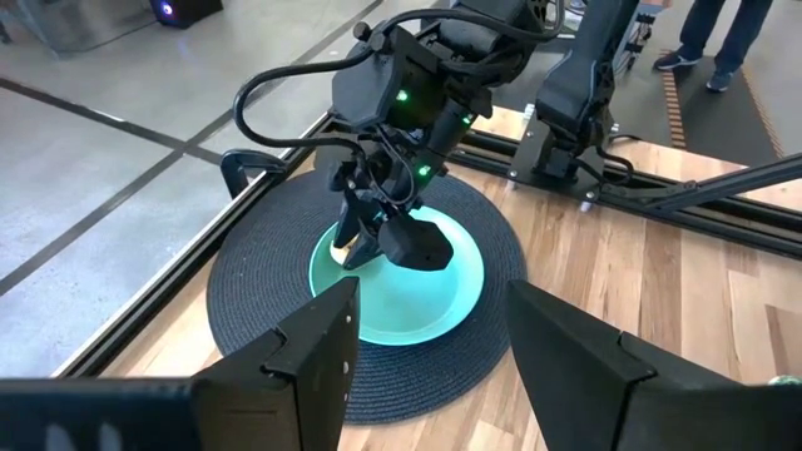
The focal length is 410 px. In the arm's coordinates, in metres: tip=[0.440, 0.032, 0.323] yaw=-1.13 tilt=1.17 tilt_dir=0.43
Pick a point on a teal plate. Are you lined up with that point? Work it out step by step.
Teal plate: pixel (416, 302)
Where the gripper would land if lowered vertically: below the picture
Error right in the picture ≈ 0.011 m
Error up in the picture ≈ 0.219 m
Picture right, in the arm's axes = (cos(yaw), sin(yaw)) = (cos(-1.13), sin(-1.13)) = (0.427, -0.904)
Picture up, in the arm's axes = (-sin(yaw), cos(yaw)) = (0.904, 0.427)
Move = error right · picture right + error up · picture up = 0.011 · (0.427, -0.904) + 0.219 · (0.904, 0.427) = (0.203, 0.084) m
Goal = tip + move = (0.440, 0.032) + (0.203, 0.084) = (0.643, 0.116) m
Length of the move = √(0.203² + 0.084²) = 0.220 m
Lined up (within 0.02 m)? 0.220 ≥ 0.02, so no
